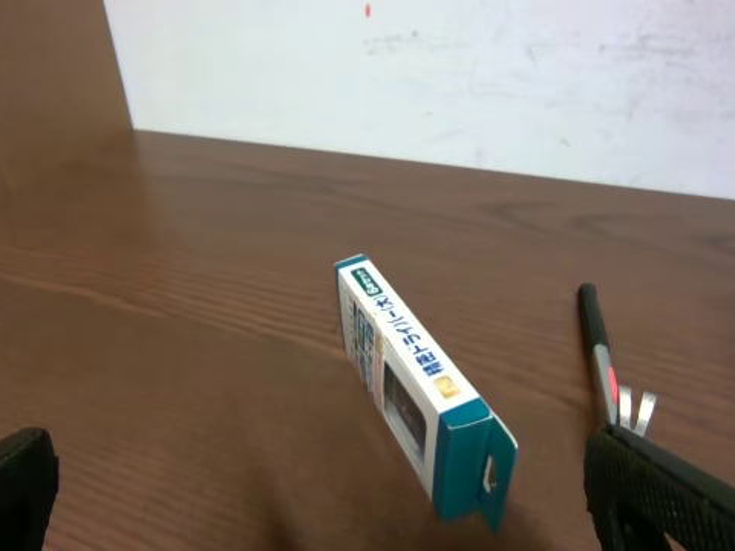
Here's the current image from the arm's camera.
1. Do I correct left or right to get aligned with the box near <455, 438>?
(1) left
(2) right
(2) right
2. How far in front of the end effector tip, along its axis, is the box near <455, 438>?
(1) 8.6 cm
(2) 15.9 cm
(1) 8.6 cm
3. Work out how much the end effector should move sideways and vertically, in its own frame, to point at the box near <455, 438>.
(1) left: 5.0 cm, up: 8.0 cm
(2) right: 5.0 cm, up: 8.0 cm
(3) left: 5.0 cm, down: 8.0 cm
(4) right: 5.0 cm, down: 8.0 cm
(4) right: 5.0 cm, down: 8.0 cm
